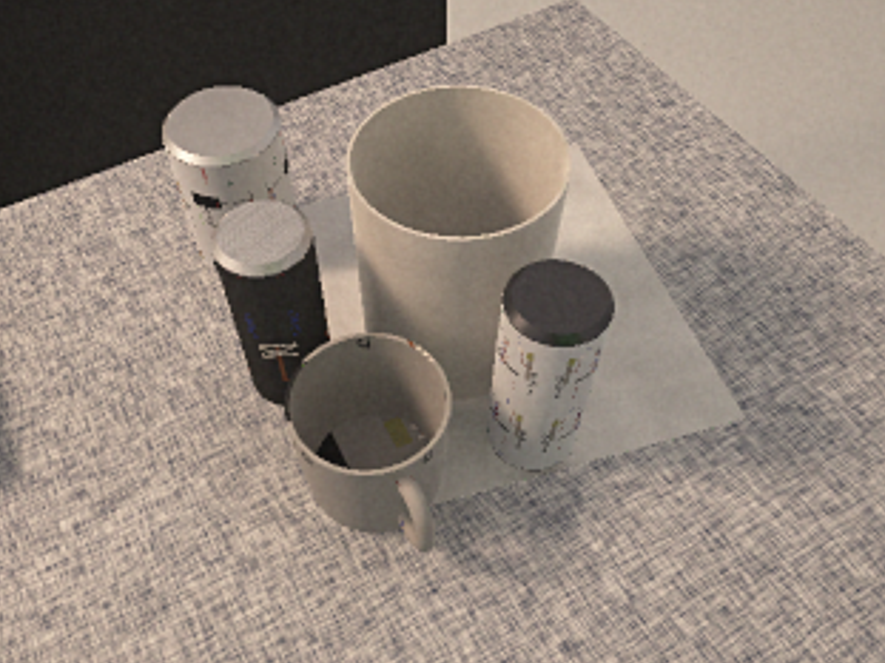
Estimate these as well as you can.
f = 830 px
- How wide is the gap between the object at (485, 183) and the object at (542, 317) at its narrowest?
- Roughly 0.9 centimetres
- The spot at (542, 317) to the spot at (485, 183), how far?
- Roughly 15.6 centimetres
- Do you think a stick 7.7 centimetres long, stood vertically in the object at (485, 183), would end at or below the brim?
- Yes
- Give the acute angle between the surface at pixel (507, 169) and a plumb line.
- Roughly 1 degree
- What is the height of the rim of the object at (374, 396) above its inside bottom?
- Roughly 7.7 centimetres
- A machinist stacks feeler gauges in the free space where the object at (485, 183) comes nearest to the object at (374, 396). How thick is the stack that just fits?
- Roughly 1.6 centimetres
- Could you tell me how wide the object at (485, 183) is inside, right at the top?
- Roughly 11.3 centimetres
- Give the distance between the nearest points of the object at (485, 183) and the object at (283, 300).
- Roughly 2.4 centimetres
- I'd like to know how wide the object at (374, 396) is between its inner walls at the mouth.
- Roughly 8.1 centimetres
